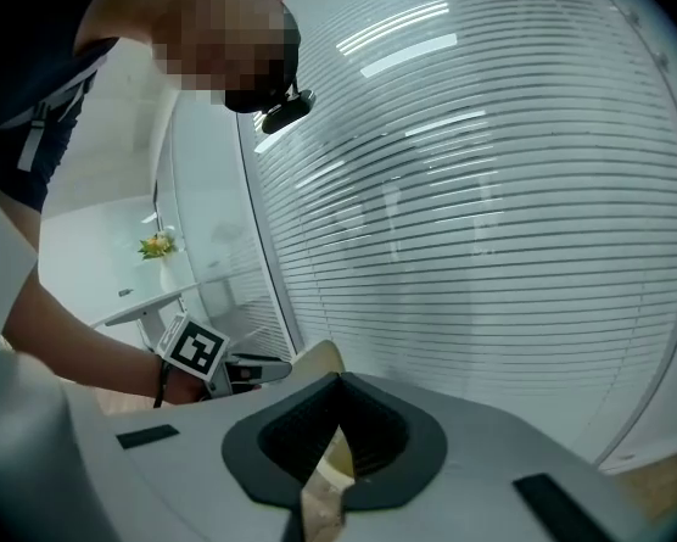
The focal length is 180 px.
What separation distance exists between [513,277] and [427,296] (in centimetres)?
15.1

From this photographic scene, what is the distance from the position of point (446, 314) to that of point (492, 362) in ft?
0.50

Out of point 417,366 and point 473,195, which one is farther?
point 417,366

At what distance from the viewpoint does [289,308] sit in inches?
21.19

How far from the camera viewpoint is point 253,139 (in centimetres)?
42.0

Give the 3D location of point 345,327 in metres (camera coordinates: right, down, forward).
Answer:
(0.016, 0.143, 0.455)

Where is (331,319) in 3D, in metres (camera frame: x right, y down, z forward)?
(-0.018, 0.127, 0.469)

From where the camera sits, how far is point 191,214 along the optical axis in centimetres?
73.8

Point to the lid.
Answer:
[319, 359]

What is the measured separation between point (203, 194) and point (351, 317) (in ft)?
2.39

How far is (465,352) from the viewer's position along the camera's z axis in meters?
0.31

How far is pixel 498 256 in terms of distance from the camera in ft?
0.75

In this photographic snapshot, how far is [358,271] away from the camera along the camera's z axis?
385 millimetres

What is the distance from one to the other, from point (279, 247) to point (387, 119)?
38.2 cm

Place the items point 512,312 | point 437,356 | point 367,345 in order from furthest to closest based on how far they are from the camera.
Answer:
point 367,345 > point 437,356 > point 512,312

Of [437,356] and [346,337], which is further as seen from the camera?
[346,337]

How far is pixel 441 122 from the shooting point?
20.8cm

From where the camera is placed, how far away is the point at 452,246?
26.6 centimetres
